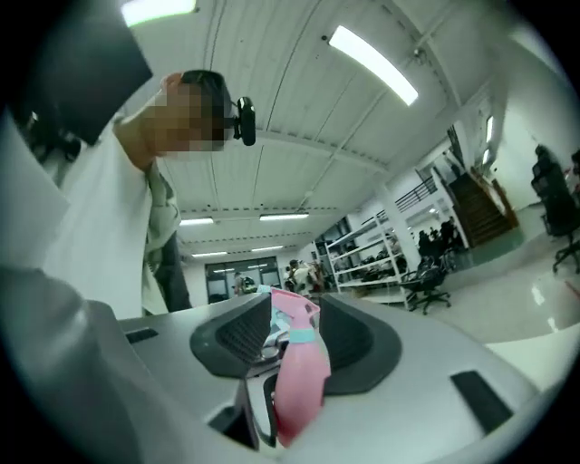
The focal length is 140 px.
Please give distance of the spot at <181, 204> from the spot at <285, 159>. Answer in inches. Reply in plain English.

In the real scene, the spot at <181, 204> and the spot at <285, 159> are separated by 90.4 in, point to point.

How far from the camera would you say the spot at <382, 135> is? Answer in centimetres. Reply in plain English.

The spot at <382, 135> lies at roughly 186.3 cm from the camera.

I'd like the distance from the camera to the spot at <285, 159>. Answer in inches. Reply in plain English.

In this image, the depth of the spot at <285, 159> is roughly 83.1 in.

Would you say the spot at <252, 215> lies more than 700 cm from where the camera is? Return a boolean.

False

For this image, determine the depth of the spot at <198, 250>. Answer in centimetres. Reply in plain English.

Relative to the camera, the spot at <198, 250> sits at a depth of 460.7 cm.

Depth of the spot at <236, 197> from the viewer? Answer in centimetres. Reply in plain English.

From the viewpoint of this photo, the spot at <236, 197> is 268.1 cm away.

